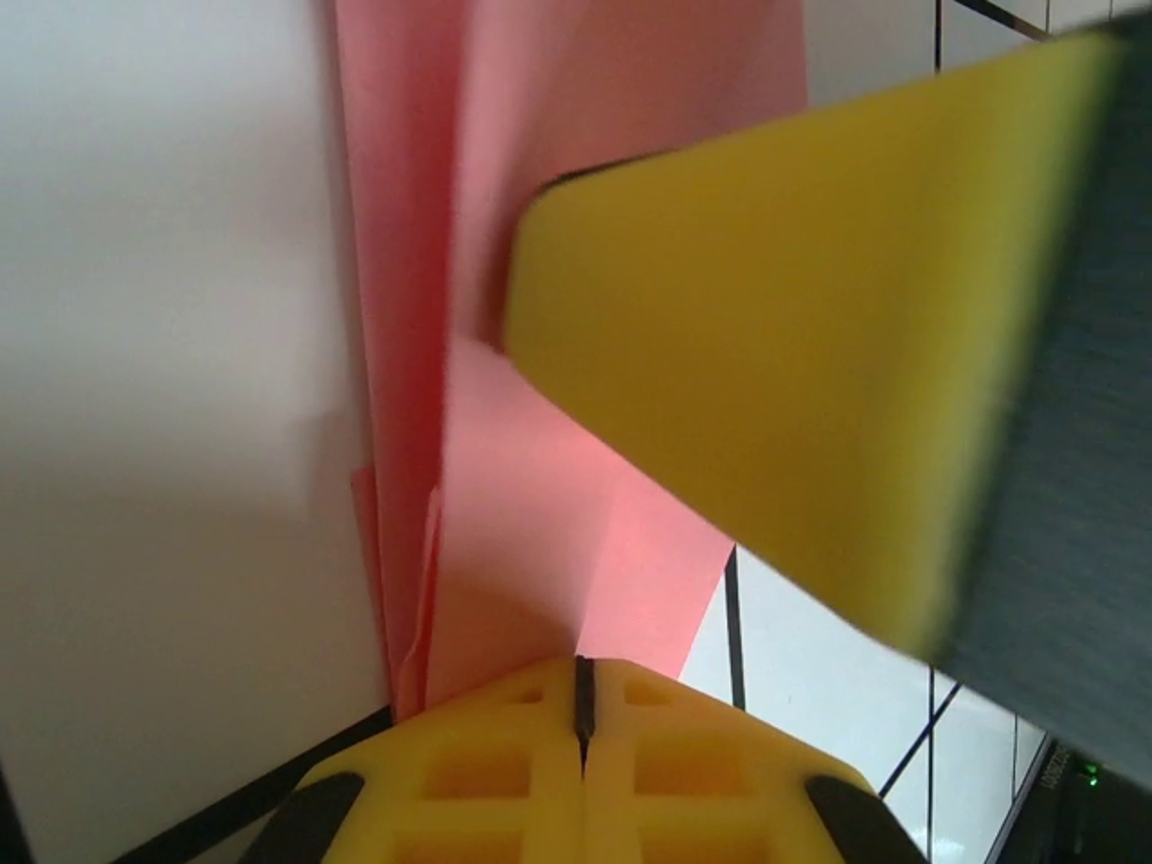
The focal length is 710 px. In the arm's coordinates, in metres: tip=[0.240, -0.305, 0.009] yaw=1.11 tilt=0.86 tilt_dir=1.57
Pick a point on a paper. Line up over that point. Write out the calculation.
Paper: pixel (562, 553)
Where the gripper would land: (554, 682)
Error right in the image ≈ -0.003 m
Error up in the image ≈ 0.020 m
Image right, in the arm's axes = (cos(yaw), sin(yaw)) = (cos(1.11), sin(1.11)) = (0.445, 0.896)
Image up, in the arm's axes = (-sin(yaw), cos(yaw)) = (-0.896, 0.445)
Move = error right × image right + error up × image up = -0.003 × (0.445, 0.896) + 0.020 × (-0.896, 0.445) = (-0.019, 0.006) m
Goal = tip + move = (0.240, -0.305) + (-0.019, 0.006) = (0.221, -0.299) m
Length of the move = √((-0.019)² + 0.006²) = 0.01992 m
Lined up before moving (within 0.02 m)? 0.01992 < 0.02, so yes
